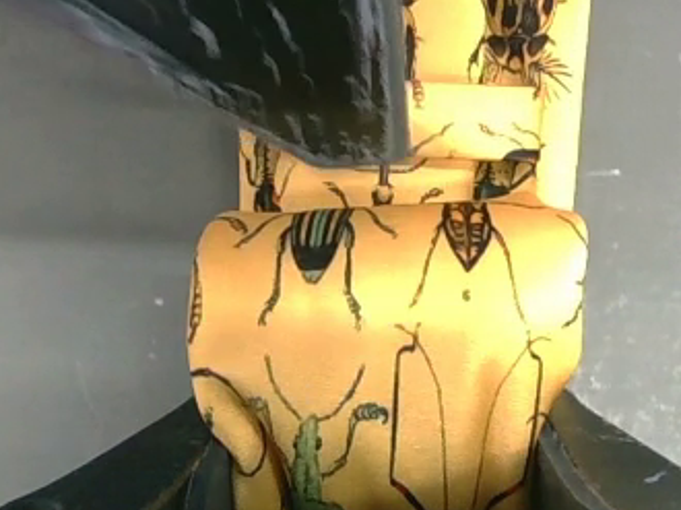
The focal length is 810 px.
Say how much deeper pixel (x=358, y=238) sits than pixel (x=207, y=494). [meters] -> Roughly 0.022 metres.
How far is pixel (x=238, y=290) from pixel (x=358, y=238) in meters? -> Roughly 0.016 metres.
How far off is pixel (x=304, y=352) from whoever took this picture in meters? -> Roughly 0.098 metres.
Camera-to-pixel (x=483, y=275) range in meters? -> Roughly 0.098 metres.
Say the depth of pixel (x=238, y=290). [meters] -> Roughly 0.100 metres.
What distance separates pixel (x=250, y=56) from the camera in meters? -> Roughly 0.086 metres.
